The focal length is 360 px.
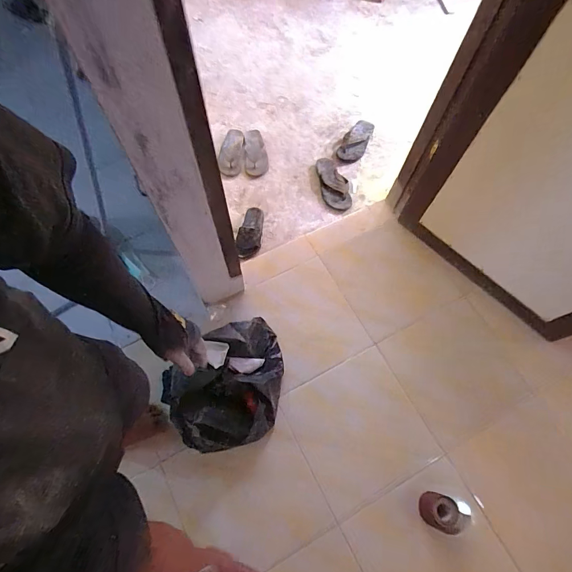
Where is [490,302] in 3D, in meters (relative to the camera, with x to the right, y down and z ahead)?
(0.749, 0.060, 1.324)

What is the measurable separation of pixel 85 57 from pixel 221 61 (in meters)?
1.693

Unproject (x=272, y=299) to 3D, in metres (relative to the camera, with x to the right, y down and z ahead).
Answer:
(-0.050, 0.052, 1.343)

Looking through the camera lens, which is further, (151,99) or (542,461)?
(542,461)

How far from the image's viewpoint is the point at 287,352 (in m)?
1.272

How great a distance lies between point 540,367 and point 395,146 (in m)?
1.085

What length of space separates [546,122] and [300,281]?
2.865 feet

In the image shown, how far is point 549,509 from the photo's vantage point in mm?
1168

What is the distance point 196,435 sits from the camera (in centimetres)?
102.1

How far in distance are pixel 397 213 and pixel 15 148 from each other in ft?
4.333

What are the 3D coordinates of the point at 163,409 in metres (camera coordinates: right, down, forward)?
(-0.396, 0.399, 1.163)

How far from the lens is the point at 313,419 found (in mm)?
1184

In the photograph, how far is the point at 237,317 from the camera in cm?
132.0

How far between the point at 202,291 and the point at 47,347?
3.075ft

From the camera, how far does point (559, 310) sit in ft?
3.957

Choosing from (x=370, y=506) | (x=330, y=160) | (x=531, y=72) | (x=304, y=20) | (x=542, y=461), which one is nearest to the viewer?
(x=531, y=72)

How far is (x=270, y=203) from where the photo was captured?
1.536 m

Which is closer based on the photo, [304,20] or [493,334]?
[493,334]

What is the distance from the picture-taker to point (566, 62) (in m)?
0.823

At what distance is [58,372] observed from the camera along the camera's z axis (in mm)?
356

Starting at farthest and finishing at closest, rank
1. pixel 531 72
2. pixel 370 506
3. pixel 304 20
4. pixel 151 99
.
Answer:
pixel 304 20, pixel 370 506, pixel 531 72, pixel 151 99

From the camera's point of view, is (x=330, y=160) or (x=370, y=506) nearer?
(x=370, y=506)

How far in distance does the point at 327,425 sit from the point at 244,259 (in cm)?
67.0
